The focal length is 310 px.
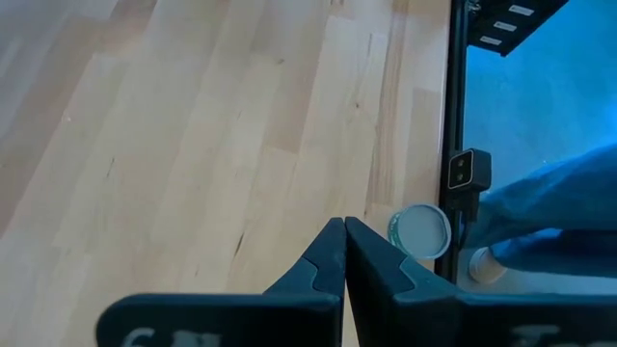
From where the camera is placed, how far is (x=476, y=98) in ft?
4.918

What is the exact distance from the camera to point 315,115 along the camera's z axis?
0.411 m

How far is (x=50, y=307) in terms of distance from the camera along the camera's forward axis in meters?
0.310

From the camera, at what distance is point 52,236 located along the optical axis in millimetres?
328

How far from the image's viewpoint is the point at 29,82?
1.217 ft

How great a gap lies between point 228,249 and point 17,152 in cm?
26.1

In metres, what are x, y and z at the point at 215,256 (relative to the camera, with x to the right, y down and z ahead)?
(-0.106, 0.089, 0.345)

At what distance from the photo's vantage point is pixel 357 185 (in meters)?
0.392

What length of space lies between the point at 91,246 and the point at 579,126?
202.5 centimetres

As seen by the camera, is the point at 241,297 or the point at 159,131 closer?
the point at 241,297

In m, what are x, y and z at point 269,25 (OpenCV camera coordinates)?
(-0.059, -0.215, 0.442)

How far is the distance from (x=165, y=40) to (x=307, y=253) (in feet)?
1.433

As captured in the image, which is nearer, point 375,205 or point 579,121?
point 375,205

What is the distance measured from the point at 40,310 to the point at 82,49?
30.8cm

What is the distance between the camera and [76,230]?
0.333 meters

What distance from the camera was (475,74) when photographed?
153.7 cm

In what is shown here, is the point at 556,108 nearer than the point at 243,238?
No
